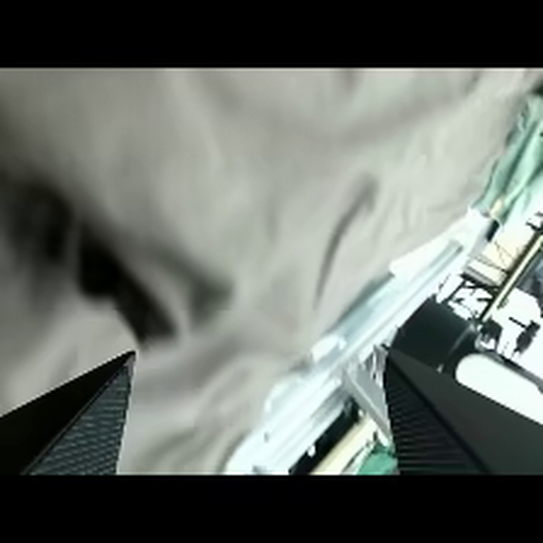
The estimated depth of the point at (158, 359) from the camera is 0.304m.
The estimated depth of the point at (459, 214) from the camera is 0.742m.
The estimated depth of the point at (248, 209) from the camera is 0.286m.
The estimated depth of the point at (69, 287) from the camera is 0.213m.
